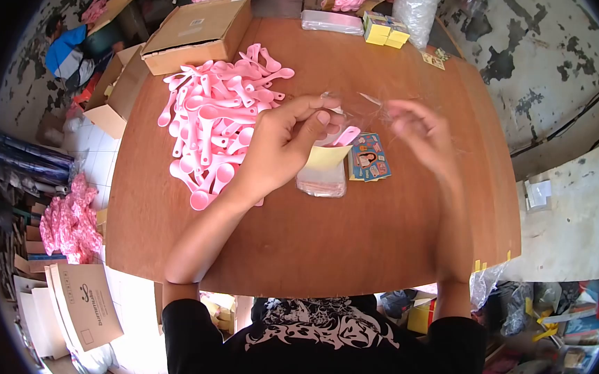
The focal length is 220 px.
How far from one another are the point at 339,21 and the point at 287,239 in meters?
0.76

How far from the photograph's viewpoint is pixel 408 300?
1.09 meters

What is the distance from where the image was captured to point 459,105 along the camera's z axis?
508 millimetres

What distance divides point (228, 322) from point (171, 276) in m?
0.81

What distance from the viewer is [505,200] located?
0.45 metres

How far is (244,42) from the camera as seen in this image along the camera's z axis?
50.7 centimetres

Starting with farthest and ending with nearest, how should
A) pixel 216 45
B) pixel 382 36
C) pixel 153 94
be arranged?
1. pixel 382 36
2. pixel 153 94
3. pixel 216 45

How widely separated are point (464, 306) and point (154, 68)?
0.93m

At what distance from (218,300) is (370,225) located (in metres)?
0.80

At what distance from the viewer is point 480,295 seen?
1.486 ft

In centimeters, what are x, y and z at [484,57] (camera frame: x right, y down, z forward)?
(129.1, -94.4, 88.2)

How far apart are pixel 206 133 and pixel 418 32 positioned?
28.40 inches

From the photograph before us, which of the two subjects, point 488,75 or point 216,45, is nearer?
point 216,45

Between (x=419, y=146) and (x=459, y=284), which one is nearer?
(x=419, y=146)

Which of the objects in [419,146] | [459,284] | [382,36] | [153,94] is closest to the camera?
[419,146]

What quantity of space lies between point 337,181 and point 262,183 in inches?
8.19

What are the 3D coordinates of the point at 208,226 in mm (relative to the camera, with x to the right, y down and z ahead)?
(-110, 47, 239)

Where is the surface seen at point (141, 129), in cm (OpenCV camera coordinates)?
(-40.5, -14.4, 42.3)

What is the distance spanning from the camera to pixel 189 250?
0.823 ft

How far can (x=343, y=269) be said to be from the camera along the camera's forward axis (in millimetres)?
373

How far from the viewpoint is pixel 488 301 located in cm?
64.5

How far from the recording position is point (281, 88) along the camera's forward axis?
46.1 cm
